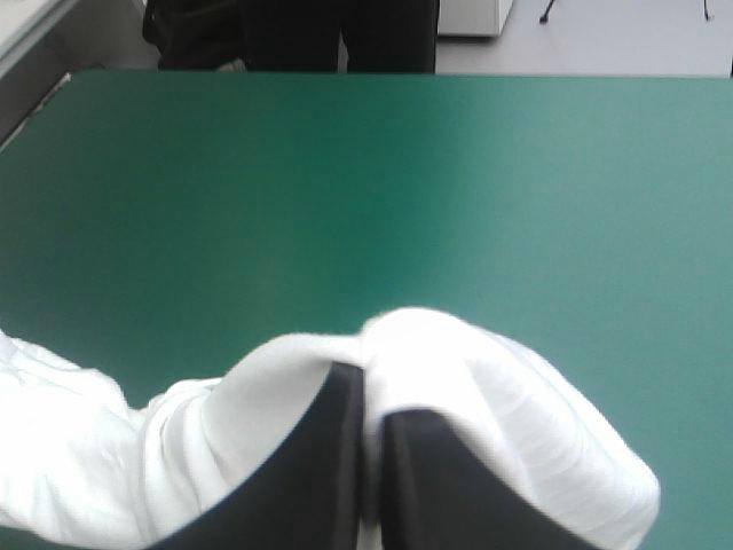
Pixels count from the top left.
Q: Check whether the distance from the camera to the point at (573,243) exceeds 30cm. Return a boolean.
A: true
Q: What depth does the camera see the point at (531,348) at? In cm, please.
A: It's roughly 51.3cm from the lens.
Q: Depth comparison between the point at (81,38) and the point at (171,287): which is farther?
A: I'd go with the point at (81,38).
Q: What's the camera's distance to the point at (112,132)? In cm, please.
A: It's about 86.2cm away.
